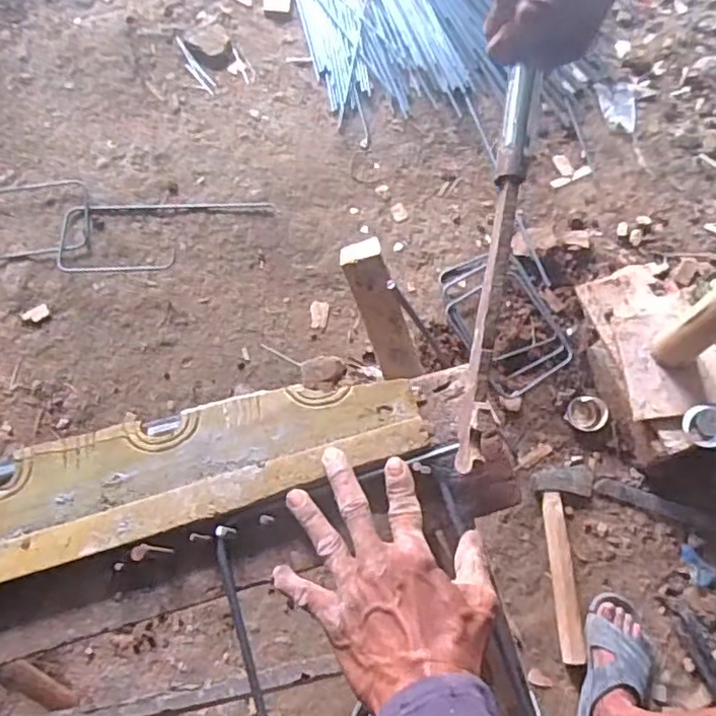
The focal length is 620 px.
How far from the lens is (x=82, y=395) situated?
128.4 cm

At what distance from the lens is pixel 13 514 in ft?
1.49

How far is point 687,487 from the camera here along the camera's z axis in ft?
4.14

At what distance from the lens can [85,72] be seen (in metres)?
1.48

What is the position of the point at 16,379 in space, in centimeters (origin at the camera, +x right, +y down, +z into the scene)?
(-71.0, 4.5, 129.3)

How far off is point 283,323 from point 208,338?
0.16 m

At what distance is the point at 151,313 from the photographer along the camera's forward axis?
51.96 inches

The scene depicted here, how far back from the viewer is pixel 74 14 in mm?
1586

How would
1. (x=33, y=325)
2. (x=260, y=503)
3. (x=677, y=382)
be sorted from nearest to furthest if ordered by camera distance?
(x=260, y=503) < (x=677, y=382) < (x=33, y=325)

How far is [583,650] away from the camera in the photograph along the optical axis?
1151mm

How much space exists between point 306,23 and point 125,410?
107.6 centimetres

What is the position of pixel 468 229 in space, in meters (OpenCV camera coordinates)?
(0.249, -0.290, 1.406)

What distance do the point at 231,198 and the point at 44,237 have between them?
1.364 ft

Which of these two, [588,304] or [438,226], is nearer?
[588,304]

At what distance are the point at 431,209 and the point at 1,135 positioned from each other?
992 mm

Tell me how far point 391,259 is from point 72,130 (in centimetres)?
78.5

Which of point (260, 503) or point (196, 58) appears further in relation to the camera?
point (196, 58)

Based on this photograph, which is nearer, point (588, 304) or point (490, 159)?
point (588, 304)

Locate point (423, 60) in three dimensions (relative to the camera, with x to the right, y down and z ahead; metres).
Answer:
(0.161, -0.735, 1.534)

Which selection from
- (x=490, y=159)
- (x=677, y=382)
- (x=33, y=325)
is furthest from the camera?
(x=490, y=159)

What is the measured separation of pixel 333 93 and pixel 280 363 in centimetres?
70.9

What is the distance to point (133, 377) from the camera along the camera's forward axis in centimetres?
128.8

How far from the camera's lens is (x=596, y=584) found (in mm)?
1211
